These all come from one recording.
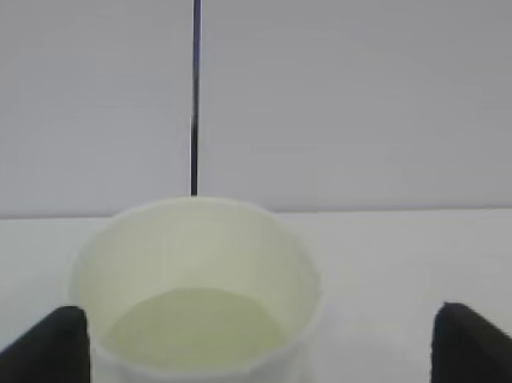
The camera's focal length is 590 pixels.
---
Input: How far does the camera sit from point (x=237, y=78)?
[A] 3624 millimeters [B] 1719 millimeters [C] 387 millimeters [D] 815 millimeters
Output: C
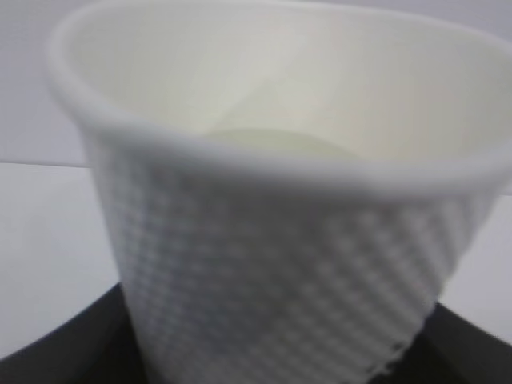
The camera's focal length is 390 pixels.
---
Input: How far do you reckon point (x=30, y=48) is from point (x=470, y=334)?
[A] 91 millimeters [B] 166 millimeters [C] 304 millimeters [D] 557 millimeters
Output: C
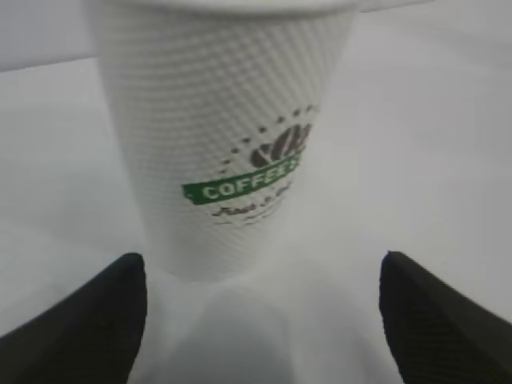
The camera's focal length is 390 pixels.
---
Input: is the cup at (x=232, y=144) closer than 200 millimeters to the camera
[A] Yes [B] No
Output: A
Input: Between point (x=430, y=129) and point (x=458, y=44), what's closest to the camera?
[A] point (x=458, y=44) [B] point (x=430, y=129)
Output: B
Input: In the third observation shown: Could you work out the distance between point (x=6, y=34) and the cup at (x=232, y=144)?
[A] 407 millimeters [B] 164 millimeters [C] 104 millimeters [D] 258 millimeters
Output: D
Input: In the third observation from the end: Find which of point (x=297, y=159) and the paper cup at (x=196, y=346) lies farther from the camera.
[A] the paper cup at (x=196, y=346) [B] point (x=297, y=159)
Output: B
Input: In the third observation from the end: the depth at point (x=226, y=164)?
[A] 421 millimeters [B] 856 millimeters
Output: A
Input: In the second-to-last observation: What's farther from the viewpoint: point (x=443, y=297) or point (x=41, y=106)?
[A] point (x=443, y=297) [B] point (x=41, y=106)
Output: B
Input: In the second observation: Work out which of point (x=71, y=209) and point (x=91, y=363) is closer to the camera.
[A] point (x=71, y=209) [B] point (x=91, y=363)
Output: B
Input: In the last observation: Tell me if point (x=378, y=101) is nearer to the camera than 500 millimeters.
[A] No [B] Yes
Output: B
